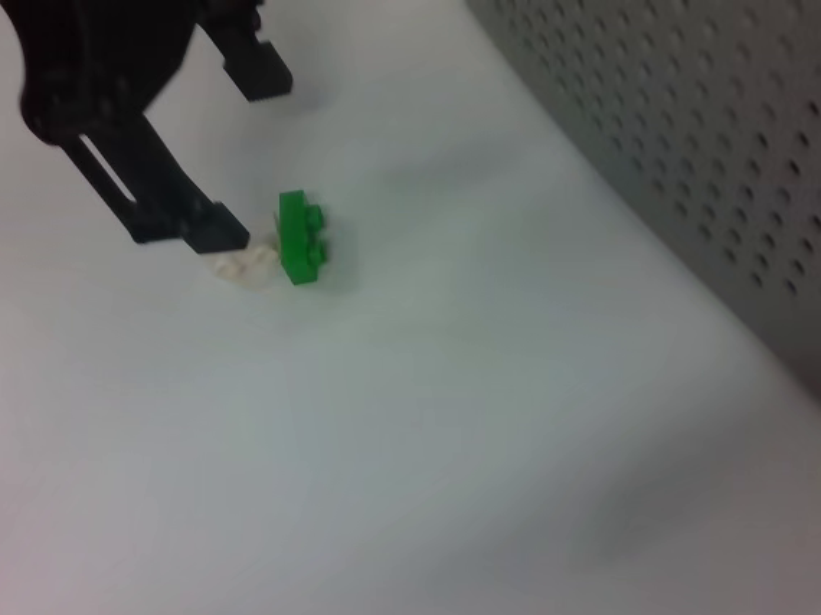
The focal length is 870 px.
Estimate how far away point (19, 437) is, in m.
0.327
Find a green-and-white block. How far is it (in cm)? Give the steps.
Position in the image: (288, 248)
Edges: (241, 284), (324, 218)
Size in pixels = sqrt((324 - 241)**2 + (284 - 218)**2) = 106 px
Real size ~ 4.1 cm
Distance = focal length * real size / size in pixels = 870 * 4.1 / 106 = 33.7 cm
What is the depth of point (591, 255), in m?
0.301
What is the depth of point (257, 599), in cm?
27.8
